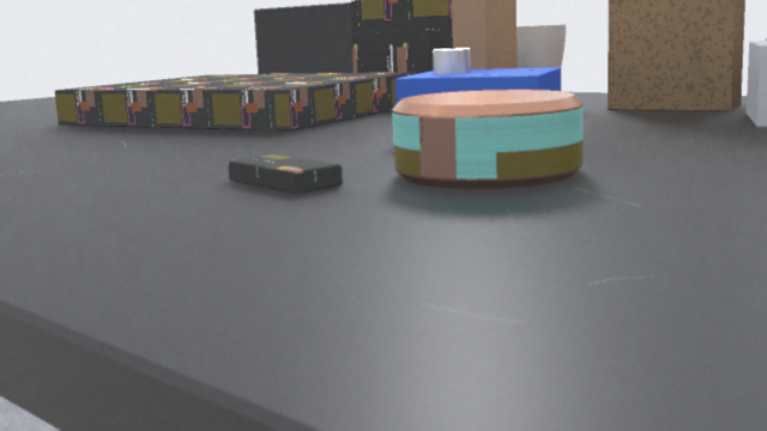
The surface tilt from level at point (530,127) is 90°.
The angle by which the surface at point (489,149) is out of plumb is 0°.
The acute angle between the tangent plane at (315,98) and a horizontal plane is 90°.
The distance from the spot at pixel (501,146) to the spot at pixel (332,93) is 312 millimetres.
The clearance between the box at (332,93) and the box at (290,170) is 185 millimetres.
